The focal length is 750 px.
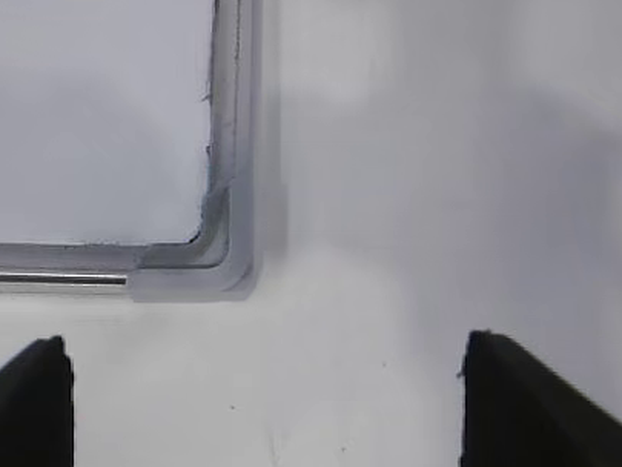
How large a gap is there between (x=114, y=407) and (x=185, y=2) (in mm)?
173

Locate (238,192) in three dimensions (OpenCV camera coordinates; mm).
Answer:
(-28, -16, 292)

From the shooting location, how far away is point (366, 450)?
275 millimetres

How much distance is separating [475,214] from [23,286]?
0.582 ft

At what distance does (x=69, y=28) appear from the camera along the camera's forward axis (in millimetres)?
315

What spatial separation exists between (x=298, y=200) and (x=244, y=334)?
58 millimetres

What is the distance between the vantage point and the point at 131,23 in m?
0.32

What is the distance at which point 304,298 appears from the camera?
0.29 m

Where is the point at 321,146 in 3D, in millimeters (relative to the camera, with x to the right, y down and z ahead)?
(4, -36, 309)

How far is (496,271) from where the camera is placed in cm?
30.1

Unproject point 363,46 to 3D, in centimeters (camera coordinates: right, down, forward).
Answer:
(2.2, -8.0, 32.6)

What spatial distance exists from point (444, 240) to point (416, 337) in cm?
4.1

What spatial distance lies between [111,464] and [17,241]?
91 mm

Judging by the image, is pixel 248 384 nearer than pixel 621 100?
Yes

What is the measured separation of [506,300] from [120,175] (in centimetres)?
15.9

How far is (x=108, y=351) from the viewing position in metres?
0.28

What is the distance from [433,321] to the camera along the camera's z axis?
29.2 centimetres

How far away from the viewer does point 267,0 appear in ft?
1.07

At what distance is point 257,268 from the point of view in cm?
29.2
